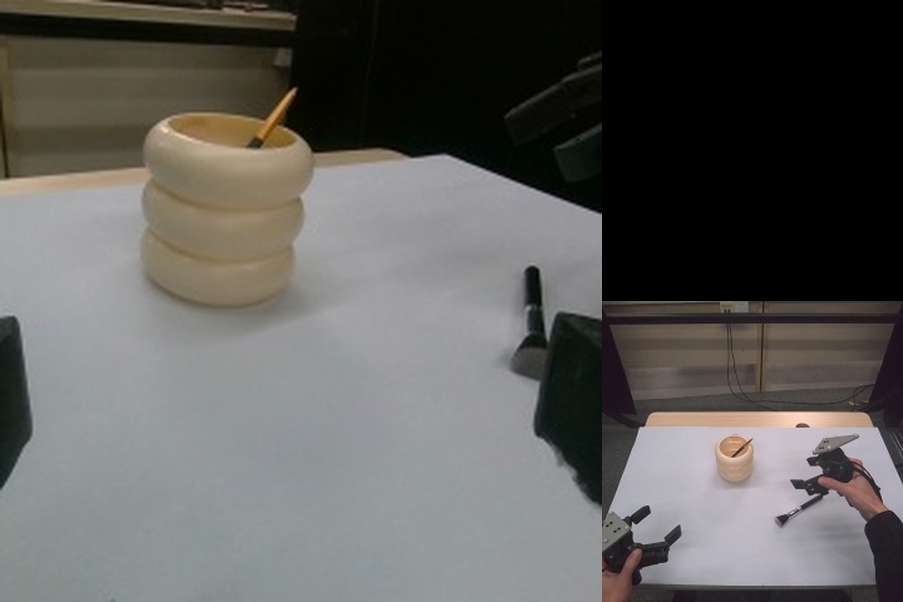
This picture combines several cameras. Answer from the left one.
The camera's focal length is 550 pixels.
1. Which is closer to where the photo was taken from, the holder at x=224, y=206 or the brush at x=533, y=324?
holder
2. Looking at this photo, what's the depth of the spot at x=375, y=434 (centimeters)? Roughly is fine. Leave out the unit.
26
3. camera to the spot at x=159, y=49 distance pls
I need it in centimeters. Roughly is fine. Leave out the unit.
156
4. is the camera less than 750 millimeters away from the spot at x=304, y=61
no
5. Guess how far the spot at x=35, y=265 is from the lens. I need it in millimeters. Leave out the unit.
338
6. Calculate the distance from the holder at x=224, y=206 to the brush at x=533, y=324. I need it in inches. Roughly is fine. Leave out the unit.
8
